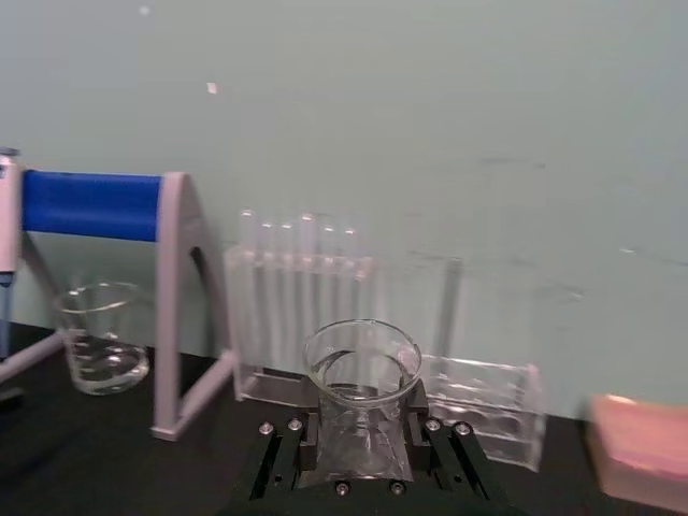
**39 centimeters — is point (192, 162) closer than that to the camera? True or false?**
False

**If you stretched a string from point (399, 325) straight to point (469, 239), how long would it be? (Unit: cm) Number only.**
13.3

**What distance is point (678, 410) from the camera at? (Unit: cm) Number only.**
41.5

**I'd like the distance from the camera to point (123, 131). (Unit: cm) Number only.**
52.9

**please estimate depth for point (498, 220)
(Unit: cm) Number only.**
43.5

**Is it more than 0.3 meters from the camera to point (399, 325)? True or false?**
True

